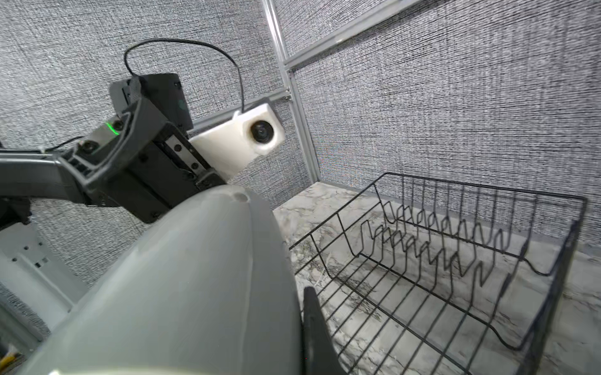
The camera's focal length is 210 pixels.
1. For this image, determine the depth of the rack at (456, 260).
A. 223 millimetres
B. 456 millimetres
B
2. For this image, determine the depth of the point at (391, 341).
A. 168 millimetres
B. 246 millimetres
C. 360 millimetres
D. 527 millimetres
C
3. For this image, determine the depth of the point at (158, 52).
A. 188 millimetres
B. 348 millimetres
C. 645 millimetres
C
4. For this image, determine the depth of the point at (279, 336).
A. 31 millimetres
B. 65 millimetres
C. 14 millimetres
B
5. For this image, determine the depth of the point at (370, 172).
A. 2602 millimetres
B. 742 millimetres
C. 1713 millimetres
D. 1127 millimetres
B
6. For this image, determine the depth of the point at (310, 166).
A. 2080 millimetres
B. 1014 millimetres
B
